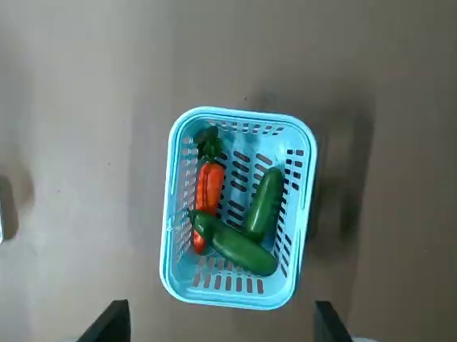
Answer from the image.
Question: How far in the gripper's pointing direction does the basket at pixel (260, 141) lie beyond the fingertips?
Answer: 16.6 in.

Question: how far away is the green cucumber at pixel (262, 215) from the camera in this shot
Answer: 21.2 in.

Question: need to line up on the basket, how much each way
Answer: 1.7 in right, then 4.0 in up.

Question: Tell me which way, left or right, the TCP should go for the green cucumber at pixel (262, 215).
Answer: Right.

